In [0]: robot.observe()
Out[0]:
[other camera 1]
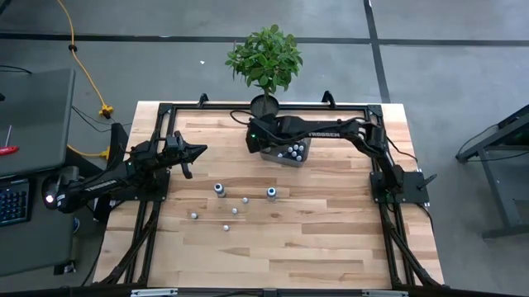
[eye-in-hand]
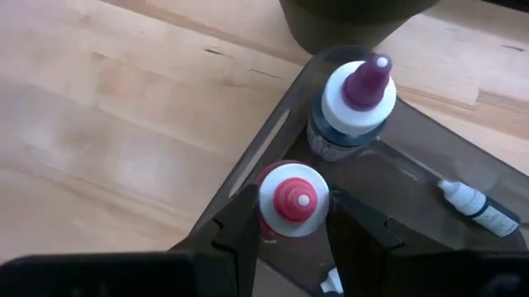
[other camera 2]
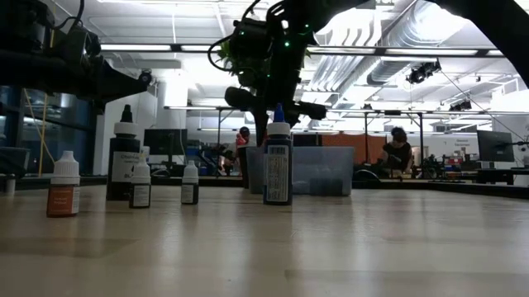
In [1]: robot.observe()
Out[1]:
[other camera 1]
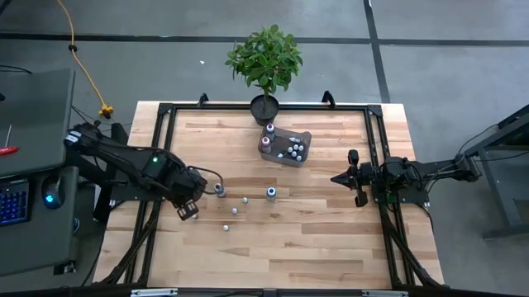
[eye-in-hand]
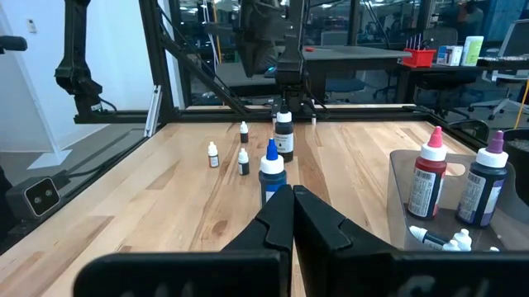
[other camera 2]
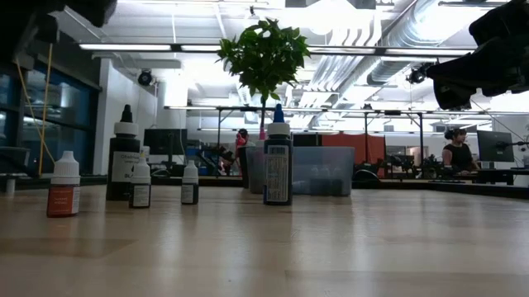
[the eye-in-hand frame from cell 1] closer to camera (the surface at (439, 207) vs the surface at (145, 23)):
the surface at (439, 207)
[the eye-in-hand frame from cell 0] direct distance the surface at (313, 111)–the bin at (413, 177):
11.5 centimetres
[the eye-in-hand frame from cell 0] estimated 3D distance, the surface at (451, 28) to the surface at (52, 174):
33.3 centimetres
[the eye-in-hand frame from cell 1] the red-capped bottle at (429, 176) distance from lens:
32.9 centimetres
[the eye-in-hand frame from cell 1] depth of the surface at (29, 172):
242.0 centimetres
